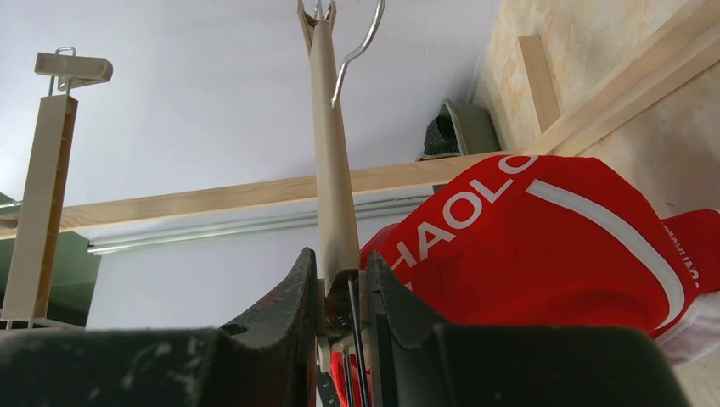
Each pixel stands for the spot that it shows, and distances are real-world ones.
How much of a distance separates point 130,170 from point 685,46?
0.834 m

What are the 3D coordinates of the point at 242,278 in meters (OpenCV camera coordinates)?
(-0.291, 0.179, 0.904)

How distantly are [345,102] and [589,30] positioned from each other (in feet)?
1.291

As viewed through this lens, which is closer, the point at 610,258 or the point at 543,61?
the point at 610,258

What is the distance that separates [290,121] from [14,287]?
0.459 m

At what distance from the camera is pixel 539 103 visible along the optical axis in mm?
372

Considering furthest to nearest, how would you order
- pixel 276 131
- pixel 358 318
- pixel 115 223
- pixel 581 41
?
pixel 276 131 → pixel 115 223 → pixel 581 41 → pixel 358 318

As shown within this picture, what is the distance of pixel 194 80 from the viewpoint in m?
0.554

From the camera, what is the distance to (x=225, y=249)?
0.939 m

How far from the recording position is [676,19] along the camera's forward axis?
0.576 ft

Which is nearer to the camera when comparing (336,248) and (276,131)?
(336,248)

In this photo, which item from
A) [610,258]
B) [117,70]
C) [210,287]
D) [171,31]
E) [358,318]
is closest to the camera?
[358,318]

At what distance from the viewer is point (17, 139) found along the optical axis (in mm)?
618

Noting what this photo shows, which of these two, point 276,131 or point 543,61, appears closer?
point 543,61

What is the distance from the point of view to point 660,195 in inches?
10.00

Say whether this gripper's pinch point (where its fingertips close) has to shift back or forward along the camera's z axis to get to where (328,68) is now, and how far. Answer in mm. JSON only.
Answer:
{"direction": "forward", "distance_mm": 60}

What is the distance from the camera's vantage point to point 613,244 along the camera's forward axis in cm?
16.0

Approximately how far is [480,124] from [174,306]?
805 mm

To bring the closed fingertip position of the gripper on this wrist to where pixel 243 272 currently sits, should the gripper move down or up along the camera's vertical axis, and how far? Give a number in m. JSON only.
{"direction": "down", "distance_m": 0.145}

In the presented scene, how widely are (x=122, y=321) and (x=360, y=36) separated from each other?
855mm

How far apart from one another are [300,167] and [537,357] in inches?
30.49

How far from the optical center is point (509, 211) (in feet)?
0.555

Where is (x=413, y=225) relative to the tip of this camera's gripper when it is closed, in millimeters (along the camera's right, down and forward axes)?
(30, -11, 31)

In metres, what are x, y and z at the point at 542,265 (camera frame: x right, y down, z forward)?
(0.080, 0.026, 0.161)

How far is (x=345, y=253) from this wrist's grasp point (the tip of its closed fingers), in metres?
0.012

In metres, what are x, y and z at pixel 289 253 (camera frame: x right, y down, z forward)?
(-0.177, 0.119, 0.924)

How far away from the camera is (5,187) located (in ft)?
2.405
